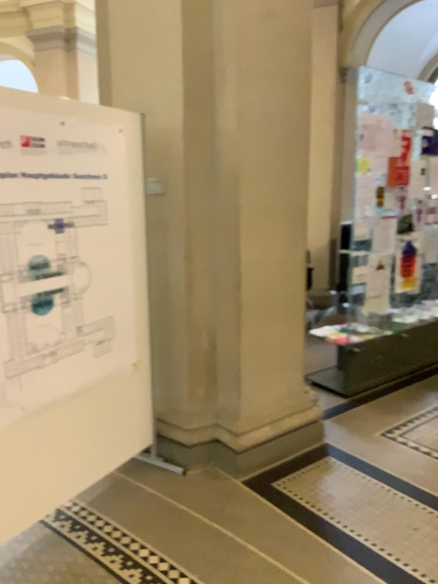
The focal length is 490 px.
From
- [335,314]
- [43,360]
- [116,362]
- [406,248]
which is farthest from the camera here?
[335,314]

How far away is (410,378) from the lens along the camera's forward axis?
166 inches

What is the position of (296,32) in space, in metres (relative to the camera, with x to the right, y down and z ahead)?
(0.41, -1.38, 2.63)

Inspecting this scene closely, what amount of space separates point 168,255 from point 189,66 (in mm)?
984

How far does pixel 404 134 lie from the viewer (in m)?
3.74

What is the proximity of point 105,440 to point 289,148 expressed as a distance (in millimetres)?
1832

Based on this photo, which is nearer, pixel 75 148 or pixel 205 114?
pixel 75 148

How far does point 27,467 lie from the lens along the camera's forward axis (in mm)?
2074

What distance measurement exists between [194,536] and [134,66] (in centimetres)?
242

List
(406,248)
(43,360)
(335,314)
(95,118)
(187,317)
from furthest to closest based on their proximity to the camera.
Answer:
(335,314) → (406,248) → (187,317) → (95,118) → (43,360)

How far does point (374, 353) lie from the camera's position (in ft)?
12.9

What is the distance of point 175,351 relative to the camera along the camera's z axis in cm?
283

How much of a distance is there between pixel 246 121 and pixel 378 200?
5.25 ft

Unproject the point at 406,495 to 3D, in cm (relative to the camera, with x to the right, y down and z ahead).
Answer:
(96, 105, 253)

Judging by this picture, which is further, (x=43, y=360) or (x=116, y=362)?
(x=116, y=362)

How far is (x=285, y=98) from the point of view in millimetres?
2648

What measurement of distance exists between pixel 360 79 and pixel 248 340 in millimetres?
2055

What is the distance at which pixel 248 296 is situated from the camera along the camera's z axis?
2680 millimetres

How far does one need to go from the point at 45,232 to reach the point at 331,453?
80.7 inches

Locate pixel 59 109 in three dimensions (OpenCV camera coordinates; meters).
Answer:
(-0.67, -0.75, 2.04)

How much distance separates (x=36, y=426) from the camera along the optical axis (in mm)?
2094

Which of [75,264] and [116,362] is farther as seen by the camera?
[116,362]

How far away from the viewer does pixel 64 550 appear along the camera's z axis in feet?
7.14
